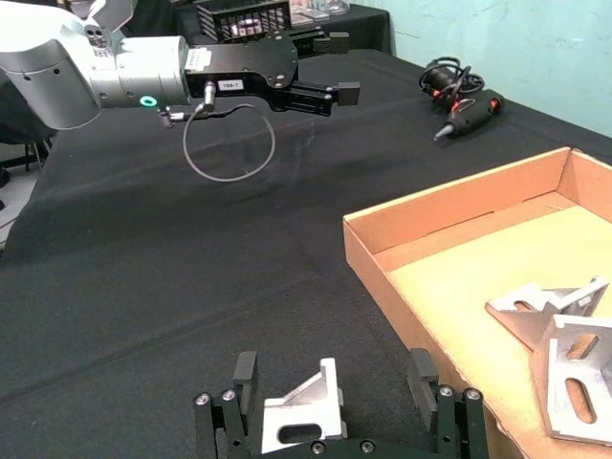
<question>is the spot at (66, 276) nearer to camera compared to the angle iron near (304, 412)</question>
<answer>No</answer>
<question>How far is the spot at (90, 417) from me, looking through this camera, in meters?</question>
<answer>About 0.210 meters from the camera.</answer>
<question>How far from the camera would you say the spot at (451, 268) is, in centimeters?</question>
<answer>The depth is 26.6 centimeters.</answer>
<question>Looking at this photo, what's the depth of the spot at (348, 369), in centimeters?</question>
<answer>Its depth is about 21.6 centimeters.</answer>
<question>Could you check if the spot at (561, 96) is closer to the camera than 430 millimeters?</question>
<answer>No</answer>
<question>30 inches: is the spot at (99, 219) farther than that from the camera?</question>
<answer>No</answer>
